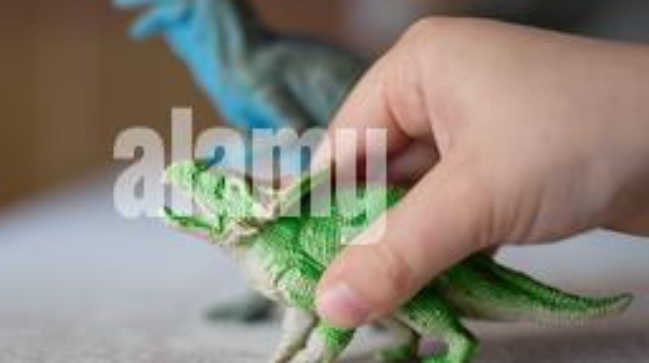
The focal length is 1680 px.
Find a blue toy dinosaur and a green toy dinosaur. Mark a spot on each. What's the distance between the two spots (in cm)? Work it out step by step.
Blue toy dinosaur: pixel (238, 59), depth ≈ 52.2 cm
Green toy dinosaur: pixel (316, 238), depth ≈ 44.3 cm
Difference across the image ≈ 5.8 cm
Depth difference = 52.2 - 44.3 = 7.9 cm
Straight-line distance = √(difference across the image² + depth difference²) = √(5.8² + 7.9²) = 9.8 cm
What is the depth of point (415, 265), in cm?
41.3
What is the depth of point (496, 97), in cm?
41.7
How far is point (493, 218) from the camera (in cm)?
41.2
